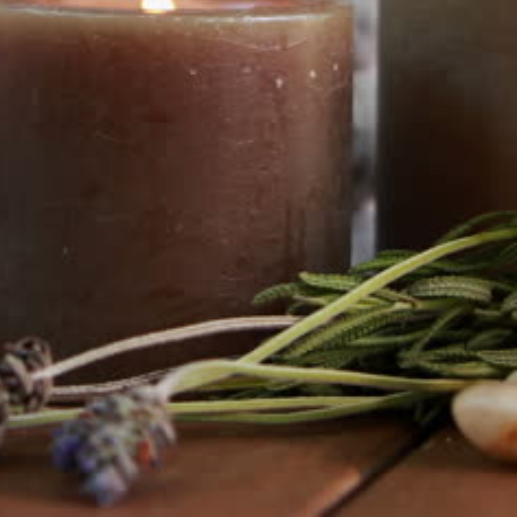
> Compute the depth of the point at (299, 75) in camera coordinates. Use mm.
Depth: 595mm.
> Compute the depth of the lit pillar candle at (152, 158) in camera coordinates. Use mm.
Depth: 580mm.
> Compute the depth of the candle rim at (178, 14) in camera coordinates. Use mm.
Depth: 583mm.
